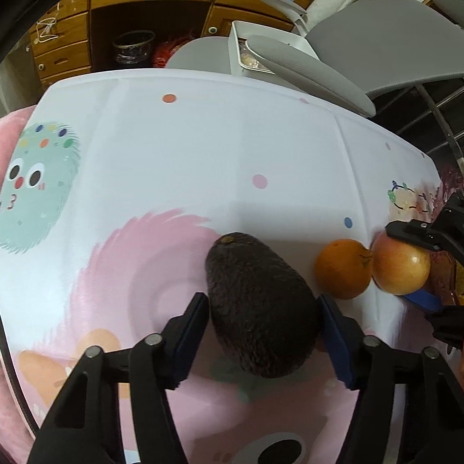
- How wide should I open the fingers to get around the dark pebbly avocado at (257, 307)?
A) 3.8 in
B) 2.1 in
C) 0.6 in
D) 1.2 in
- B)
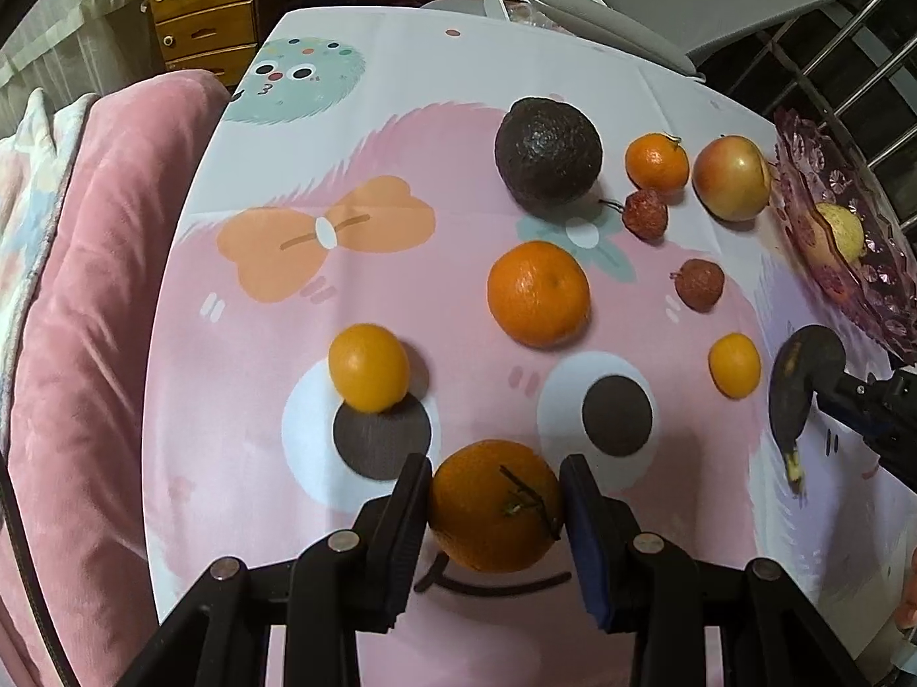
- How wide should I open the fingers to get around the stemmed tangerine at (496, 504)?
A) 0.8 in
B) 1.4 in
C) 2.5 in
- B)
